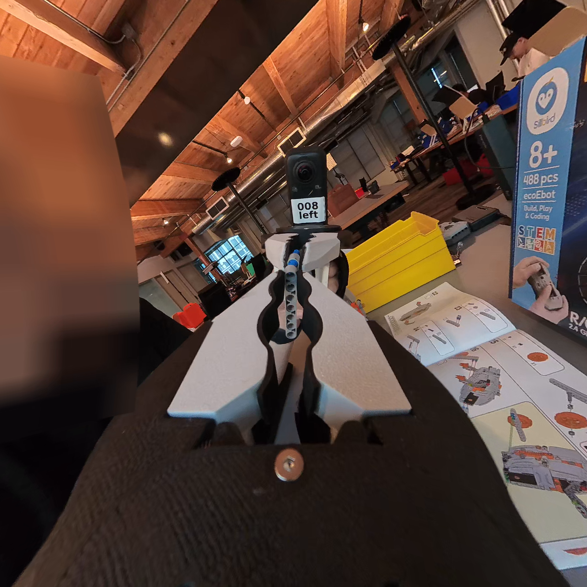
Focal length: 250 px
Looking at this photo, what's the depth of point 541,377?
Approx. 22.0 cm
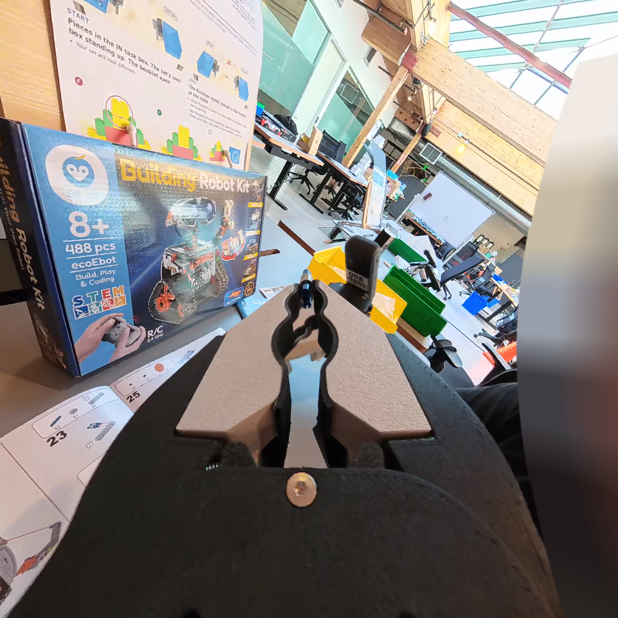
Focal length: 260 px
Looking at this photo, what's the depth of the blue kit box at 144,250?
Approx. 28.5 cm
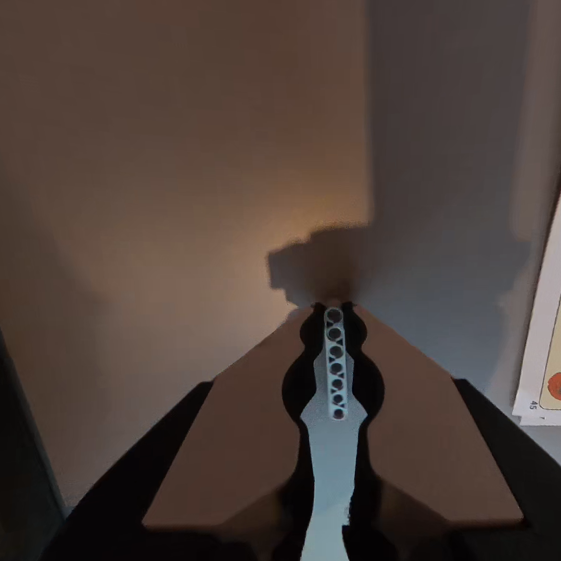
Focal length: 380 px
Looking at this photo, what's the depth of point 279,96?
Approx. 14.1 cm
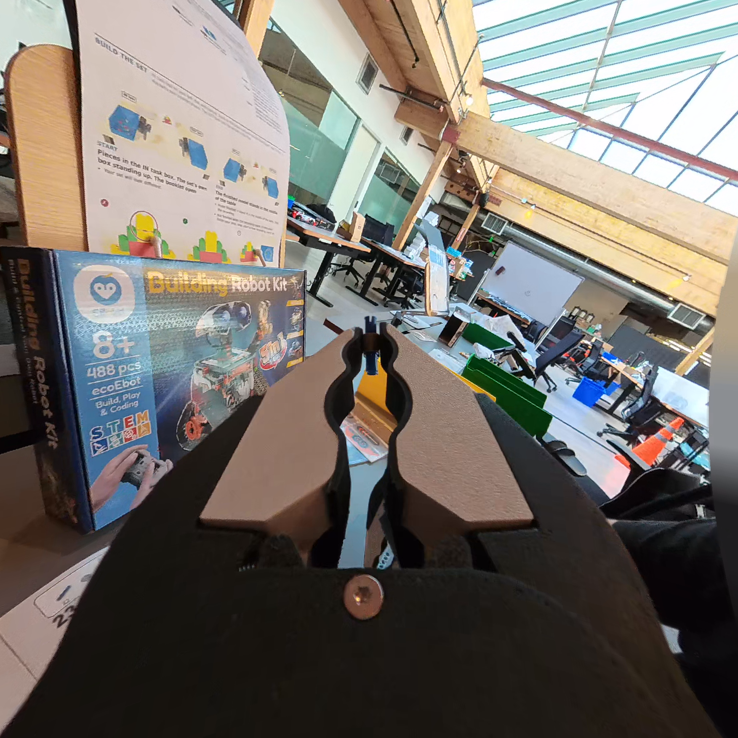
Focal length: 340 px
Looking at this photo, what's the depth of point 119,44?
Approx. 29.3 cm
